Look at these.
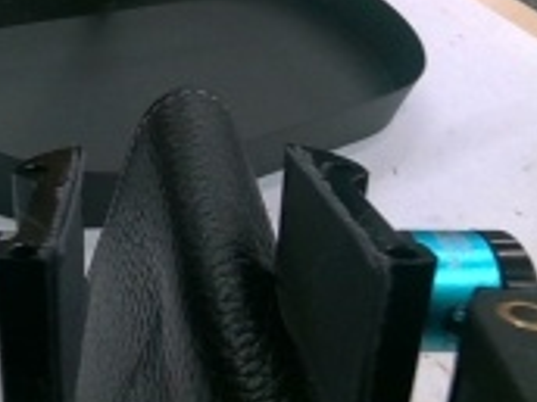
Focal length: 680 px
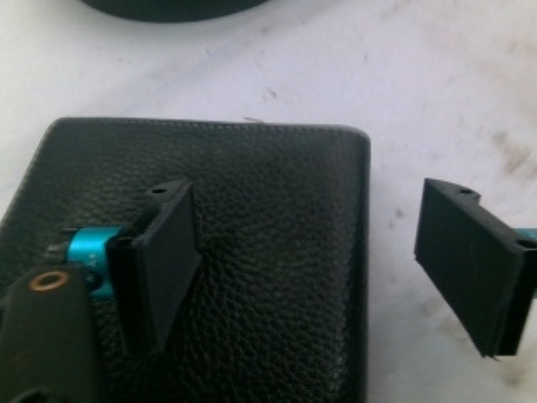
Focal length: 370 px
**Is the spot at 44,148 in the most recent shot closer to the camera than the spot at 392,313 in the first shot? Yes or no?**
no

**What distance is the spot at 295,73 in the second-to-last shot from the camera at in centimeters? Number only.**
39

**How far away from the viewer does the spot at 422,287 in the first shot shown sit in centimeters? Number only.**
8

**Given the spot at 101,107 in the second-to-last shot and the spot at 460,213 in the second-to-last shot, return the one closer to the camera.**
spot at 101,107 in the second-to-last shot

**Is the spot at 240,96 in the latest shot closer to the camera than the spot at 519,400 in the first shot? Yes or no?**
no

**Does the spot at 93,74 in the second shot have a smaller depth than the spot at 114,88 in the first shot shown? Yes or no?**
yes

